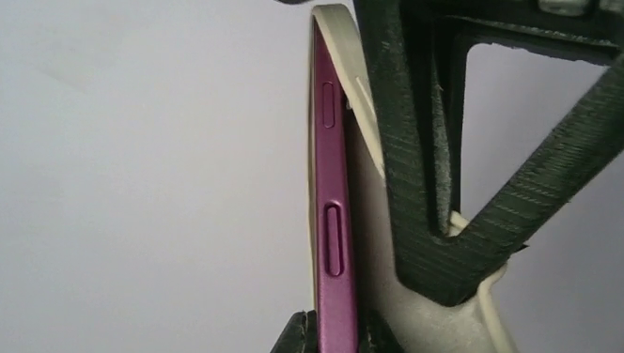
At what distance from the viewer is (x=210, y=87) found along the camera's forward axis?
0.451 metres

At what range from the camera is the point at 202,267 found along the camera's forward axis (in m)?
0.453

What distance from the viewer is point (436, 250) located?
0.087m

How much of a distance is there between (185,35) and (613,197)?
499mm

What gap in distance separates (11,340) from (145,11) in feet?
1.240

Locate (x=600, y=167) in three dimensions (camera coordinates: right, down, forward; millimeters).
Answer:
(48, -2, 66)

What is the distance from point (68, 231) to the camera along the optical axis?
437 millimetres

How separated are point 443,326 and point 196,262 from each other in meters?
0.400

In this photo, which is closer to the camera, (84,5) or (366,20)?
(366,20)

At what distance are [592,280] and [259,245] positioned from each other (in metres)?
0.369

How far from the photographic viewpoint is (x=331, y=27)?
0.101m

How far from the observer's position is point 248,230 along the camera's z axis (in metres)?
0.450

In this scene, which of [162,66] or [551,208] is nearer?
[551,208]

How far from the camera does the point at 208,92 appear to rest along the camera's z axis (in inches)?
17.77

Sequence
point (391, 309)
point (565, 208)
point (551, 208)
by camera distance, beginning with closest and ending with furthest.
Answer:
1. point (551, 208)
2. point (391, 309)
3. point (565, 208)

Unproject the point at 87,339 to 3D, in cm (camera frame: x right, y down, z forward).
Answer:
(-24.5, 17.8, 44.7)

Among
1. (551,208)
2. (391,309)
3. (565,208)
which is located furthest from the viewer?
(565,208)

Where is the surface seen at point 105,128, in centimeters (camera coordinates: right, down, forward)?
(-21.8, -5.1, 44.0)

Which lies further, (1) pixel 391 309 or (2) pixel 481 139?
(2) pixel 481 139

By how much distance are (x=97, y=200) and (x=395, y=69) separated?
436 mm

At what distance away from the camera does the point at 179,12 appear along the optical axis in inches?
17.53

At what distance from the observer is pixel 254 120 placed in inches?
17.70

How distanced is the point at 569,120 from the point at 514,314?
1.451 feet
